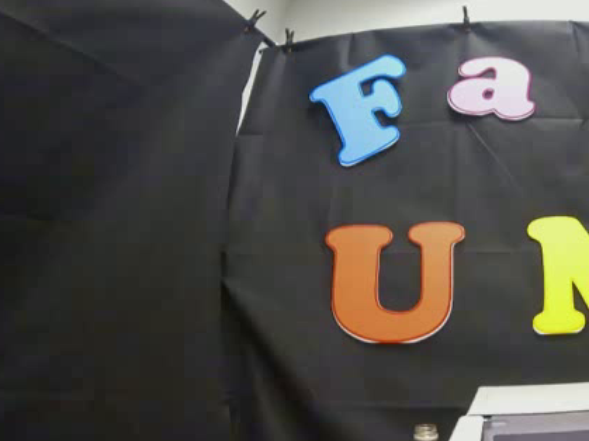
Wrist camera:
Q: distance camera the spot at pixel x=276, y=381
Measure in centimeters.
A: That's 90.9 centimeters.
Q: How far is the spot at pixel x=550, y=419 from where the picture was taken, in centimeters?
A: Somewhere near 35.6 centimeters.
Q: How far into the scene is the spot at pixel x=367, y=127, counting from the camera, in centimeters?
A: Approximately 109.0 centimeters.
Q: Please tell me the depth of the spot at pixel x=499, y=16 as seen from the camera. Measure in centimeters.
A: About 112.7 centimeters.
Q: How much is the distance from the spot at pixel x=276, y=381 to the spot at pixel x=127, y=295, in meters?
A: roughly 0.372 meters
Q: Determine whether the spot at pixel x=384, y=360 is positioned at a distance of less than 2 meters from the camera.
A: yes
